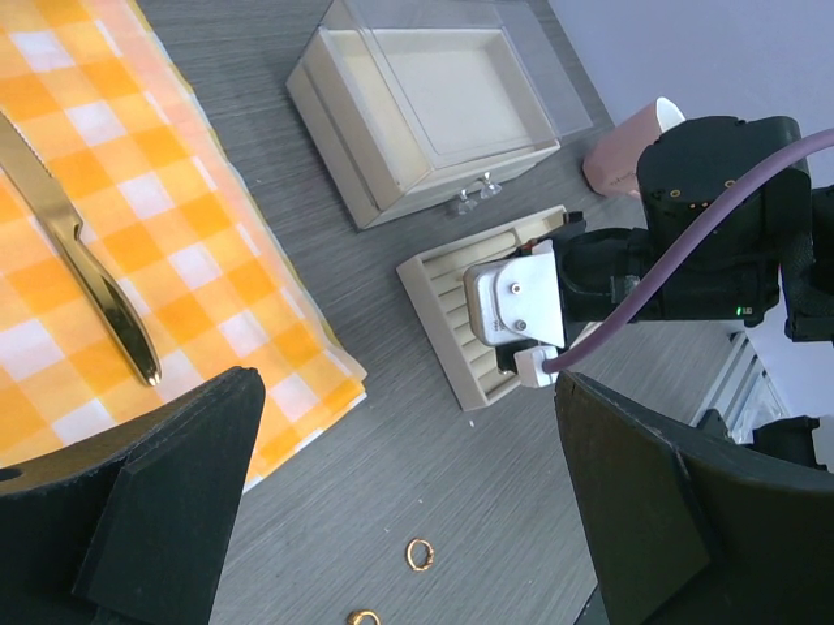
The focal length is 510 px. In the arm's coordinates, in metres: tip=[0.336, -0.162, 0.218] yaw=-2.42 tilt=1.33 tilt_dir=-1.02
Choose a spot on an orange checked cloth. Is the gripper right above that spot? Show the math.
Orange checked cloth: pixel (94, 91)
Going straight down, the gripper lands at: (222, 455)
Error right in the image ~ -0.111 m
Error up in the image ~ 0.211 m
Image right, in the arm's axes = (cos(yaw), sin(yaw)) = (cos(-2.42), sin(-2.42)) = (-0.751, -0.661)
Image up, in the arm's axes = (-sin(yaw), cos(yaw)) = (0.661, -0.751)
Move = error right * image right + error up * image up = -0.111 * (-0.751, -0.661) + 0.211 * (0.661, -0.751) = (0.223, -0.085) m
New position = tip + move = (0.336, -0.162) + (0.223, -0.085) = (0.559, -0.247) m
Distance to move = sqrt(0.223**2 + (-0.085)**2) = 0.239 m
Lined up (within 0.02 m)? 0.239 >= 0.02, so no
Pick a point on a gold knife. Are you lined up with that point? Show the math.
Gold knife: pixel (50, 205)
Going straight down, the gripper lands at: (222, 455)
Error right in the image ~ -0.115 m
Error up in the image ~ 0.128 m
Image right, in the arm's axes = (cos(yaw), sin(yaw)) = (cos(-2.42), sin(-2.42)) = (-0.751, -0.661)
Image up, in the arm's axes = (-sin(yaw), cos(yaw)) = (0.661, -0.751)
Move = error right * image right + error up * image up = -0.115 * (-0.751, -0.661) + 0.128 * (0.661, -0.751) = (0.171, -0.020) m
New position = tip + move = (0.336, -0.162) + (0.171, -0.020) = (0.507, -0.182) m
Distance to move = sqrt(0.171**2 + (-0.020)**2) = 0.172 m
Lined up (within 0.02 m)? 0.172 >= 0.02, so no
